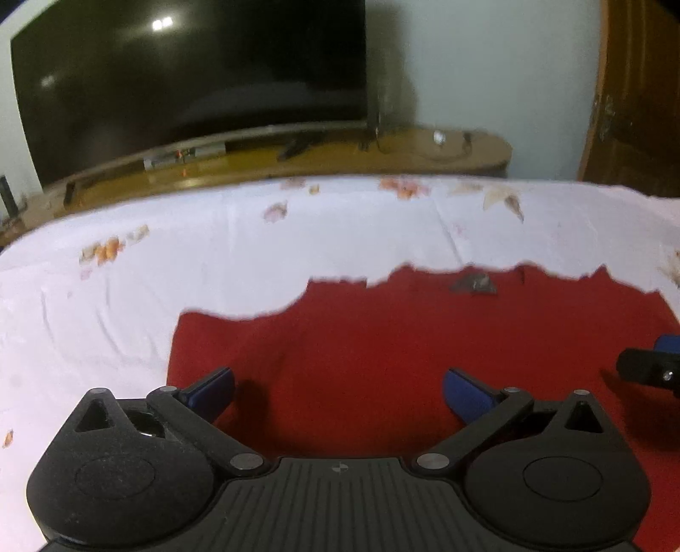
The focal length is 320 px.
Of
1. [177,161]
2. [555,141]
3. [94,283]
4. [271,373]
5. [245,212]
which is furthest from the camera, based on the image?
[555,141]

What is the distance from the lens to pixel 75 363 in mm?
195

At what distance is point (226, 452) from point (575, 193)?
585mm

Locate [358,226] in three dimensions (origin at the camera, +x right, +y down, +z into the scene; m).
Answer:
(0.019, -0.070, 0.330)

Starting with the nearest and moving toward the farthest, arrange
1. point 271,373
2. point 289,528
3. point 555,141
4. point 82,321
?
point 289,528 → point 271,373 → point 82,321 → point 555,141

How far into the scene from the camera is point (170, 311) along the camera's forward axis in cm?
24.3

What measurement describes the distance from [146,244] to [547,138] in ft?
4.481

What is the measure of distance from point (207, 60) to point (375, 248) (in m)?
0.730

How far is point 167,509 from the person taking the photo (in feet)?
0.135

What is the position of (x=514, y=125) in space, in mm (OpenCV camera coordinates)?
(660, -637, 949)

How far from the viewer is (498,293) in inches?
9.47

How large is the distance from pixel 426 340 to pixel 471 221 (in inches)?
8.15

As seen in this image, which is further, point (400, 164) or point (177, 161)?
point (177, 161)

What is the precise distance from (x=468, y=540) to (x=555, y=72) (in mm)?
1405

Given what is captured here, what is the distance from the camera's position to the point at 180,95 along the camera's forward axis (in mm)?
654

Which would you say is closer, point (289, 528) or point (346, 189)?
point (289, 528)

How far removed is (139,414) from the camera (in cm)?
8.0

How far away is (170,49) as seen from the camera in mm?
554

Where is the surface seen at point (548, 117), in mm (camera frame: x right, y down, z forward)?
(821, -690, 906)

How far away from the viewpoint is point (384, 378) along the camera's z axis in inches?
6.53

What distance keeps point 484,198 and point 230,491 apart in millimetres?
421

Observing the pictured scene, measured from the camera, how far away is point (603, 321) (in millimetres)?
198

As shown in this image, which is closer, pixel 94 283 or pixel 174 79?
pixel 94 283
